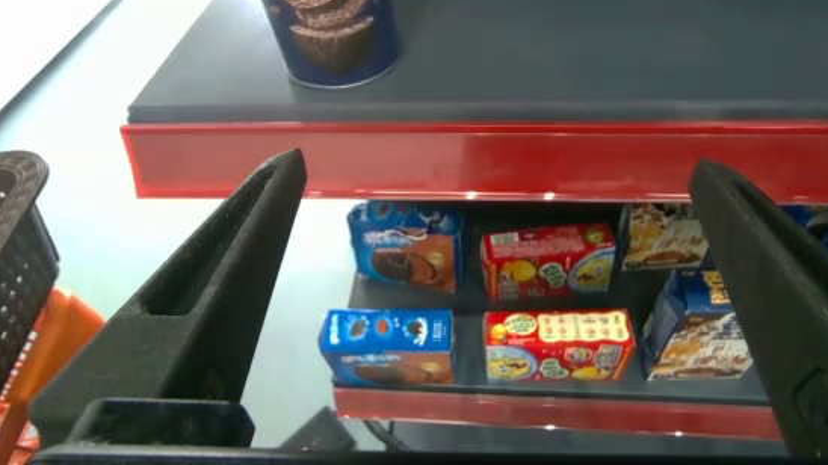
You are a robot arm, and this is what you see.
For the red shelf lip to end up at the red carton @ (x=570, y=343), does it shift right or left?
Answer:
left
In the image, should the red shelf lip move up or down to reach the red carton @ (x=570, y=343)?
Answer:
down
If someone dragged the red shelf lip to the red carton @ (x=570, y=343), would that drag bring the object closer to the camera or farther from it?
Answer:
farther
